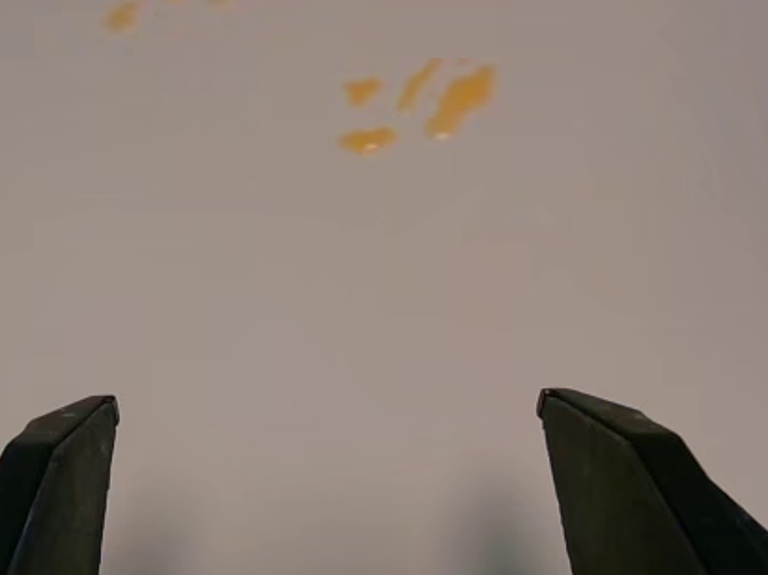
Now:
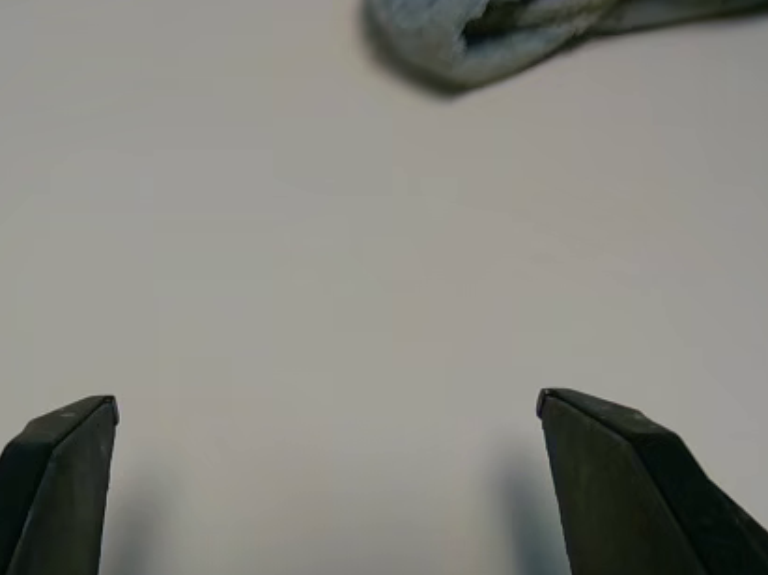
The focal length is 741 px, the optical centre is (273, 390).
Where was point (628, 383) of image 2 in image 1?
hidden
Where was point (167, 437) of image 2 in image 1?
[137, 534]
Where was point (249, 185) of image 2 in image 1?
[201, 277]
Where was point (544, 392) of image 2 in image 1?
on the gripper
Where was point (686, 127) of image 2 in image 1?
[597, 210]
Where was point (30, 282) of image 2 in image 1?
out of view
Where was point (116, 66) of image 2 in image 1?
[68, 156]
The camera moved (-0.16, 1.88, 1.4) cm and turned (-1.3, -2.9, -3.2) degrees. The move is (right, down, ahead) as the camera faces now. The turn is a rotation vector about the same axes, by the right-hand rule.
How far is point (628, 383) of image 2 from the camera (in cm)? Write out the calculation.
Match in image 1: hidden, so can't triangulate
Estimated depth ≈ 15.7 cm
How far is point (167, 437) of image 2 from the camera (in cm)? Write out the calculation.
Match in image 1: (137, 534)
Lens distortion: small
Without the rotation = (137, 534) rotated by (1.3, 2.9, 3.2) degrees = (169, 509)
Shift in y = 509 - 437 = 72 px
Pixels from centre = 509 - 390 = 119 px
Depth = (focal length * move down - pixels from centre * move ahead) / shift = (741 * 1.88 - 119 * 1.4) / 72 = (1393.08 - 166.6) / 72 = 1226.48 / 72 = 17.0 cm
